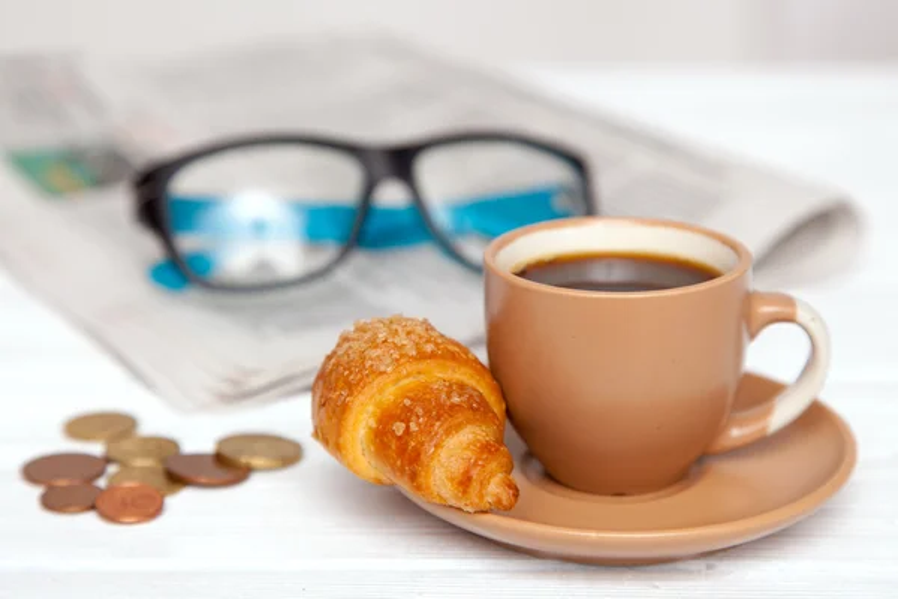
To grasp the beige coffee cup @ <635, 355>, the gripper must open about 8.2cm.
Depth-wise, of the croissant @ <415, 414> and the coin @ <258, 451>, the nearer is the croissant.
At its longest, the saucer @ <681, 506> measures roughly 10.5cm.
